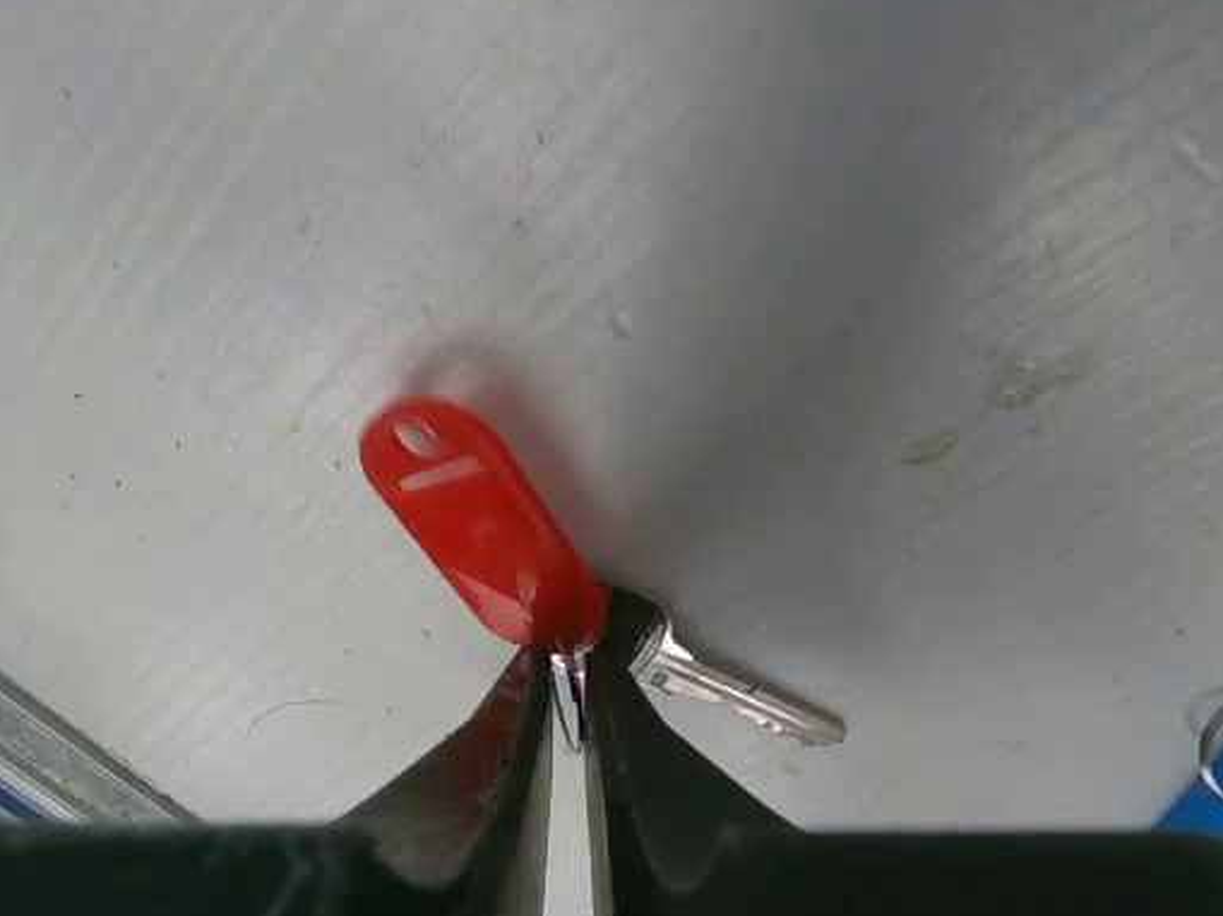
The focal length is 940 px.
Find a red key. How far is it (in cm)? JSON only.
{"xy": [438, 465], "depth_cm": 13.0}
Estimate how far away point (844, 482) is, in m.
0.12
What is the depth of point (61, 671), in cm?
20.1
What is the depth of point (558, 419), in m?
0.13
